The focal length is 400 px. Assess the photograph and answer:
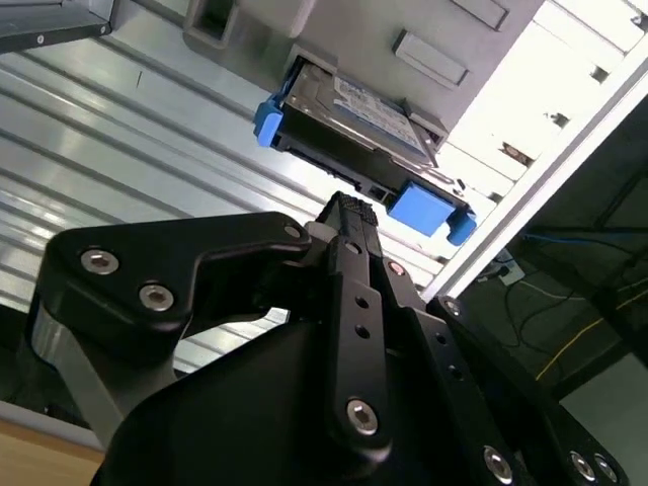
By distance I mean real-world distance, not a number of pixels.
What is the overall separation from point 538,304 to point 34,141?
1.53 m

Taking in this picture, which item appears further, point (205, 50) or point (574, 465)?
point (205, 50)

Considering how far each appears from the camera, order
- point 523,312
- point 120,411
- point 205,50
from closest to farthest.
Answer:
point 120,411 < point 205,50 < point 523,312

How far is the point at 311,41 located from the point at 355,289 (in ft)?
0.83

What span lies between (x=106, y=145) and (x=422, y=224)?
0.29 metres

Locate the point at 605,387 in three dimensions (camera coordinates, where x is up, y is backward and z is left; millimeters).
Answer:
(-558, -1517, -1084)

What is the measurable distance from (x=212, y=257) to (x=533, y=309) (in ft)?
5.21

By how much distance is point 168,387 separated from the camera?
0.06 metres

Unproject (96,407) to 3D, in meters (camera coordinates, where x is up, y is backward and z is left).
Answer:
(-0.027, -0.065, 0.037)

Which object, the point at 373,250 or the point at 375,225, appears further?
the point at 375,225

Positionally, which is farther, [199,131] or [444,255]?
[444,255]

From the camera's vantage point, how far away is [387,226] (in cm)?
38.6

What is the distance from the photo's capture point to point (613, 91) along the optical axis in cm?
31.2

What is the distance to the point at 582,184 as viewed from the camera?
1.17 metres

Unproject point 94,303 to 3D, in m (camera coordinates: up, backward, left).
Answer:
(-0.010, -0.066, 0.038)

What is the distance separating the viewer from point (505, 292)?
1.41 metres

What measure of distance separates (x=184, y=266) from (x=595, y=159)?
134.2 cm

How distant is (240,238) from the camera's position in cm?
9.8

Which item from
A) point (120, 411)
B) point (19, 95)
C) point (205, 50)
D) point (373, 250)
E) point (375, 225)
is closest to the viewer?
point (120, 411)

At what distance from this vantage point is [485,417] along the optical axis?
0.07 metres

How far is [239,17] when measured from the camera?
0.27 meters

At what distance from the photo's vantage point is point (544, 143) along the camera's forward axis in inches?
13.22

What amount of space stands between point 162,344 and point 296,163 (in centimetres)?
29.9
